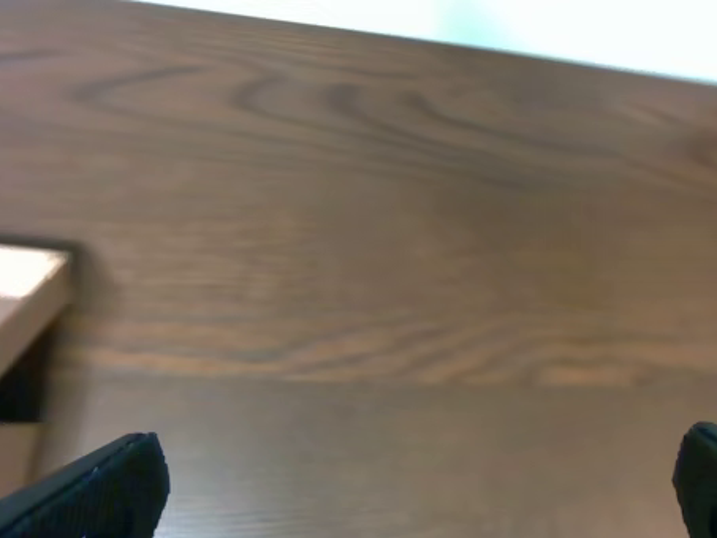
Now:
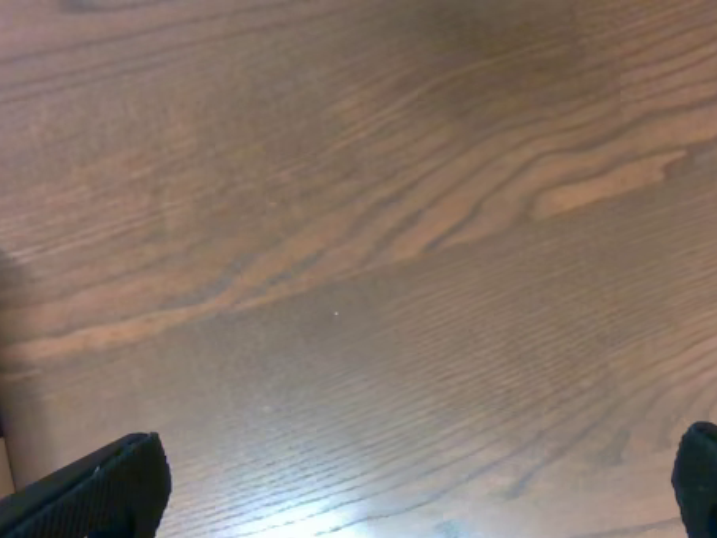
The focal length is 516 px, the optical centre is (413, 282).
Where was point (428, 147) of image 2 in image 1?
[471, 303]
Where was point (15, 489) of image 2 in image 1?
[27, 482]
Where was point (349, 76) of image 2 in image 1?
[429, 231]
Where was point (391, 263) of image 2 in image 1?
[418, 382]
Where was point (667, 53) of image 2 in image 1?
[652, 294]
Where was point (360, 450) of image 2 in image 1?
[346, 530]
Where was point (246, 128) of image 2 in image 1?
[340, 241]
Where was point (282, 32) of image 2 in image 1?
[391, 181]
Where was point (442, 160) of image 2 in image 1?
[479, 316]
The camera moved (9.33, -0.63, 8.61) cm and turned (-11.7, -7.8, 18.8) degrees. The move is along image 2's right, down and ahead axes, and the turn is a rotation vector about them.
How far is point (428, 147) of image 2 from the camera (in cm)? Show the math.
Match in image 1: (471, 303)
Lens distortion: small
With the camera's turn undone = (471, 303) rotated by (11.7, 7.8, -18.8) degrees = (530, 165)
Shift in x = 530 - 428 = 102 px
Pixels from centre = 530 - 413 = 117 px
Depth = (focal length × move right - pixels from centre × move ahead) / shift = (516 × 9.33 - 117 × 8.61) / 102 = (4814.28 - 1007.37) / 102 = 3806.91 / 102 = 37.3 cm
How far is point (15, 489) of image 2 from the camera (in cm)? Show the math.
Match in image 1: (27, 482)
Lens distortion: small
With the camera's turn undone = (27, 482) rotated by (11.7, 7.8, -18.8) degrees = (203, 445)
Shift in x = 203 - 15 = 188 px
Pixels from centre = 203 - 413 = -210 px
Depth = (focal length × move right - pixels from centre × move ahead) / shift = (516 × 9.33 - (-210) × 8.61) / 188 = (4814.28 - (-1808.1)) / 188 = 6622.38 / 188 = 35.2 cm
